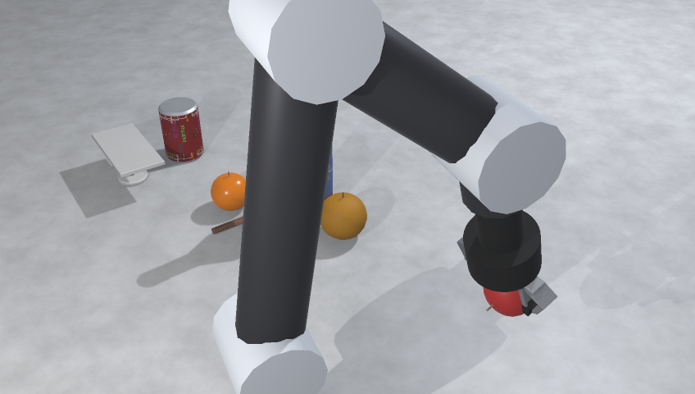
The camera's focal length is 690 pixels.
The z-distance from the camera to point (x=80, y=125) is 1.5m.
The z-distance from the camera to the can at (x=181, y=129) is 1.3m.
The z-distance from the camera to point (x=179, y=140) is 1.3m.
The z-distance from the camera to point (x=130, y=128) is 1.3m.
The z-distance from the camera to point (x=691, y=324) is 1.0m.
